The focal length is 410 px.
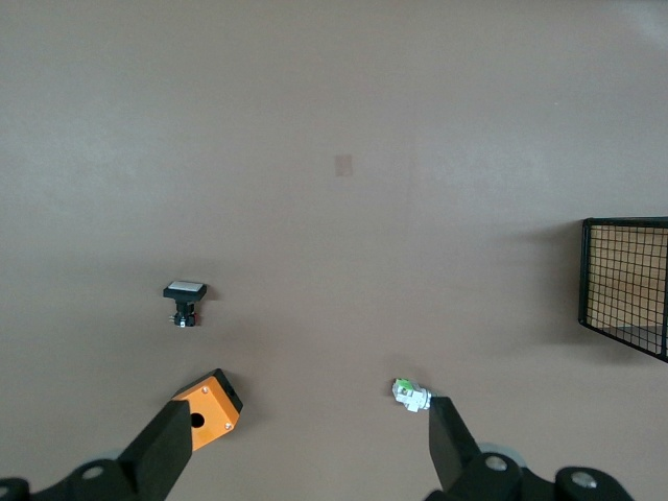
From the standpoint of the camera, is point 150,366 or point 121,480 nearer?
point 121,480

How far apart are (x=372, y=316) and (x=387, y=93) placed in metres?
0.315

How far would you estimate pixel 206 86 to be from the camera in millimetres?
549

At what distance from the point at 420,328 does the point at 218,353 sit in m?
0.297

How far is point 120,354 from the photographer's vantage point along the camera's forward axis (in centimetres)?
58.7

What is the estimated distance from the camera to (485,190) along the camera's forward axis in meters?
0.574

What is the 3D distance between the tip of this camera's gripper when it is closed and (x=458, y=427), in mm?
63

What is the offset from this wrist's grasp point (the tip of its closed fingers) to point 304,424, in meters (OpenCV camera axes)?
(-0.039, 0.192, 0.441)

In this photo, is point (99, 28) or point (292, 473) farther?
point (292, 473)

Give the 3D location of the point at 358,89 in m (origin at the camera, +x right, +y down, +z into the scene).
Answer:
(0.029, -0.228, 0.554)

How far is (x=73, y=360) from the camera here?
587mm

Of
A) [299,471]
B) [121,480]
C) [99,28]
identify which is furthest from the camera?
[299,471]

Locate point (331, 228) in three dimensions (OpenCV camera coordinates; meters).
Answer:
(-0.008, -0.038, 0.574)

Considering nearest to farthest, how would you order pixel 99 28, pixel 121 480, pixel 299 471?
pixel 121 480, pixel 99 28, pixel 299 471

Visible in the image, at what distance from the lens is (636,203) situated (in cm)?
58.0

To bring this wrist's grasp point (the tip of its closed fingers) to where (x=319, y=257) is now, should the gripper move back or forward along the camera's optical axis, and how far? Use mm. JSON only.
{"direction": "forward", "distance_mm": 414}

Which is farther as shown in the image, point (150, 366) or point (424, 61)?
point (150, 366)

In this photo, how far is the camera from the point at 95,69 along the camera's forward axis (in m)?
0.543

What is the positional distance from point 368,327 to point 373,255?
0.106 metres

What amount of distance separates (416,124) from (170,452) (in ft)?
1.711

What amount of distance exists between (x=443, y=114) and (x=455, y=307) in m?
0.275

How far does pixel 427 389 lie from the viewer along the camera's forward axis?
603 millimetres

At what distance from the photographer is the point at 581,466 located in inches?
24.55

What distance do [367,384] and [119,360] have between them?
367 mm

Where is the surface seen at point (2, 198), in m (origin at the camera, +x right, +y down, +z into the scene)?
(-0.466, -0.078, 0.558)

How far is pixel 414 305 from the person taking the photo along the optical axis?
58.9 centimetres

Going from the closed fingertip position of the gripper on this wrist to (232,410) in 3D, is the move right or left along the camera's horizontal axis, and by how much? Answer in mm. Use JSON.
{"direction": "left", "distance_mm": 134}
